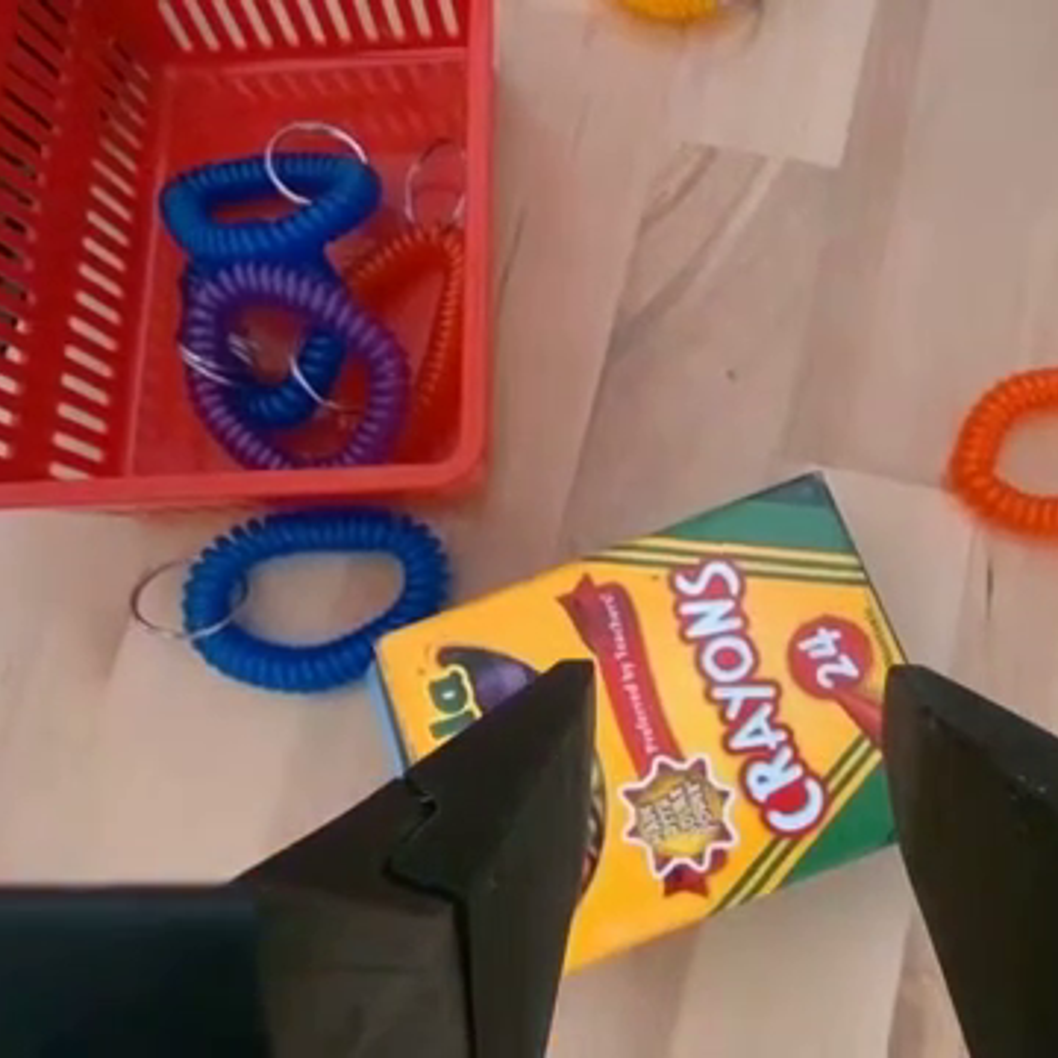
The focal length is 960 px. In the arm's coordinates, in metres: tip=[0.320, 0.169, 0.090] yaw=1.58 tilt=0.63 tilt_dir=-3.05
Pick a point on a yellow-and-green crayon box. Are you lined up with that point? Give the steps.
Yellow-and-green crayon box: pixel (677, 721)
Going straight down, the gripper lands at: (747, 738)
Gap right in the image: about -0.013 m
Gap up in the image: about 0.003 m
Image right, in the arm's axes = (cos(yaw), sin(yaw)) = (cos(1.58), sin(1.58)) = (-0.009, 1.000)
Image up, in the arm's axes = (-sin(yaw), cos(yaw)) = (-1.000, -0.009)
Move = gap right * image right + gap up * image up = -0.013 * (-0.009, 1.000) + 0.003 * (-1.000, -0.009) = (-0.003, -0.013) m
Goal = tip + move = (0.320, 0.169) + (-0.003, -0.013) = (0.317, 0.156) m
Length of the move = sqrt((-0.003)^2 + (-0.013)^2) = 0.013 m
Lined up (within 0.02 m)? 0.013 < 0.02, so yes
